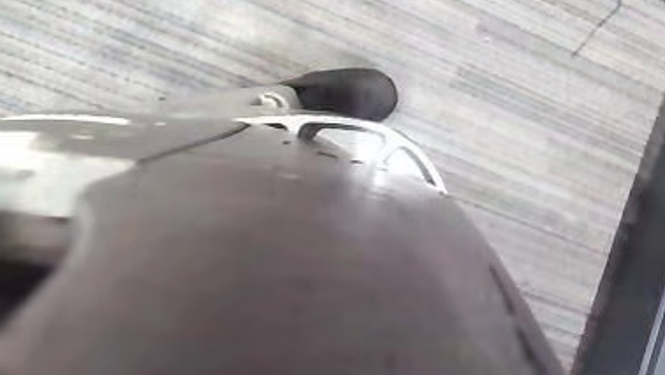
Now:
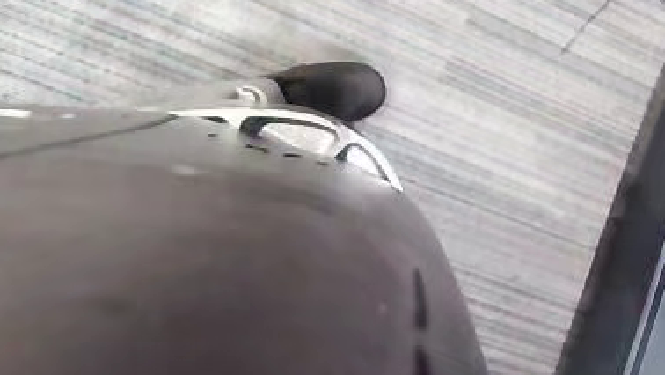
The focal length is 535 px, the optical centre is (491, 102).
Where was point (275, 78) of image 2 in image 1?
[290, 84]
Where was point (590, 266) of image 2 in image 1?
[603, 271]
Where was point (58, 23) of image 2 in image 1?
[80, 33]
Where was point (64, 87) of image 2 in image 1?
[85, 95]
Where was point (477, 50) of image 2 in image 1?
[488, 55]
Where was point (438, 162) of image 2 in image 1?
[450, 167]
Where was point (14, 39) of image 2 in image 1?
[37, 49]
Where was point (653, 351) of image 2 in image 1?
out of view
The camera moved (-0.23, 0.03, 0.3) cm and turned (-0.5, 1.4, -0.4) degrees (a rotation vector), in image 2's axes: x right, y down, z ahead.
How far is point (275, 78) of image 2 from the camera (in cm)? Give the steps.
In image 1: (290, 84)
Lens distortion: small
With the camera's turn undone = (290, 84) rotated by (0.5, -1.4, 0.4) degrees = (275, 78)
Shift in x = 275 − 275 = 0 px, too small to triangulate
Depth ≈ 53.2 cm
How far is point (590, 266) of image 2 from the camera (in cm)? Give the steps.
In image 1: (603, 271)
Lens distortion: small
With the camera's turn undone = (603, 271) rotated by (0.5, -1.4, 0.4) degrees = (588, 266)
Shift in x = 588 − 590 = -2 px, too small to triangulate
Depth ≈ 62.5 cm
